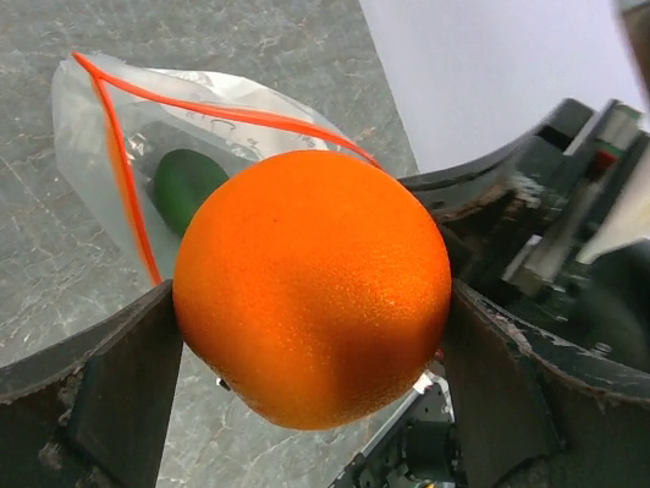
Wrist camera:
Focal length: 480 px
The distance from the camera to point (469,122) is 71.4 cm.
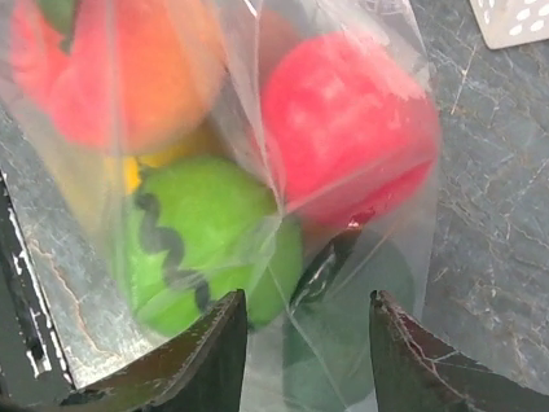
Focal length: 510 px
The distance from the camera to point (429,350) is 9.5 cm.
